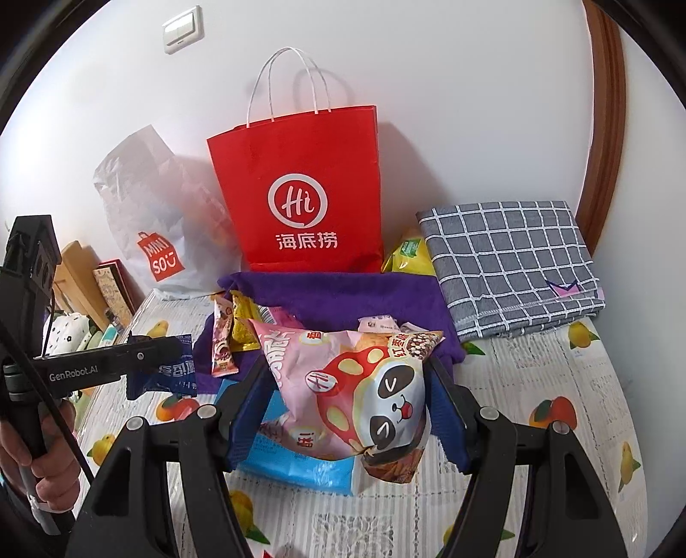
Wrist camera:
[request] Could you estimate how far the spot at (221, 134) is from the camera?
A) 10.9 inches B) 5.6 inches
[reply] A)
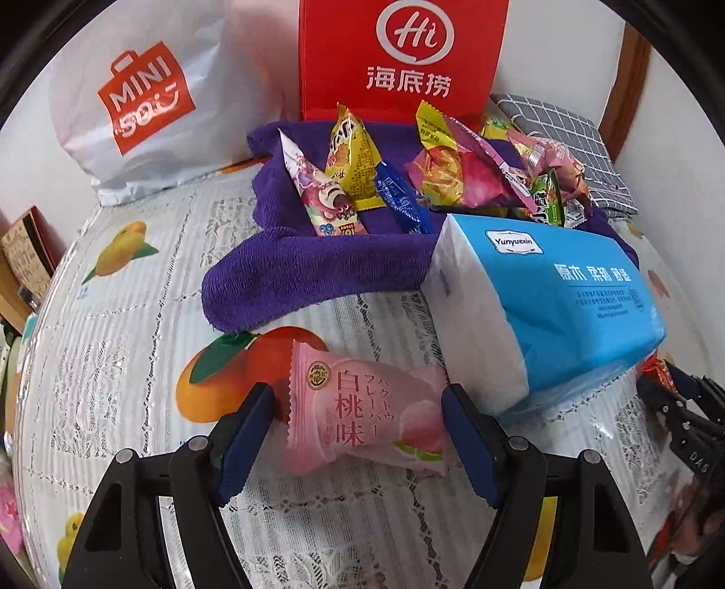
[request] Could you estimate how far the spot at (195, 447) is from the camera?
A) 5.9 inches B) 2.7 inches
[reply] B)
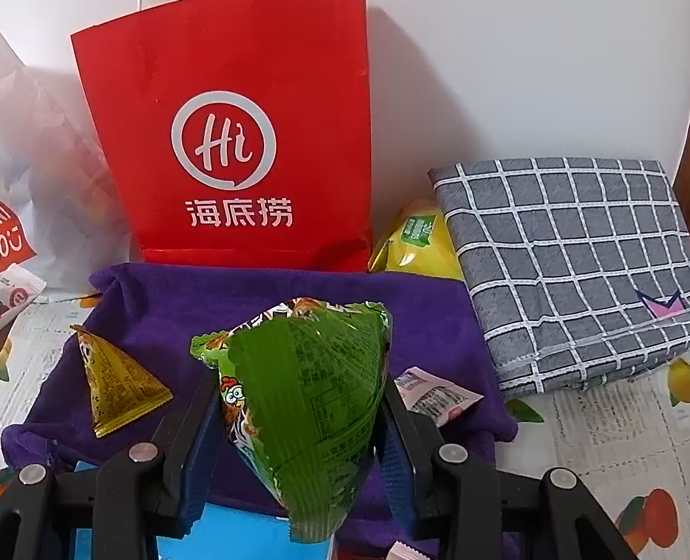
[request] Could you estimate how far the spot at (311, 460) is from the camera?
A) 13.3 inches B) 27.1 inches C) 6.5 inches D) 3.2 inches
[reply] D)
